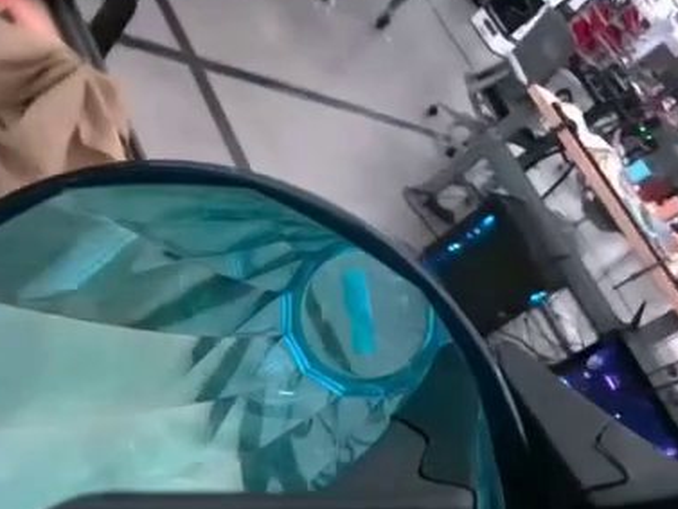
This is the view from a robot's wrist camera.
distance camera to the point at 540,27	348cm
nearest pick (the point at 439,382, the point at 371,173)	The point at 439,382
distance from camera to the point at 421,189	301cm
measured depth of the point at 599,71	309cm
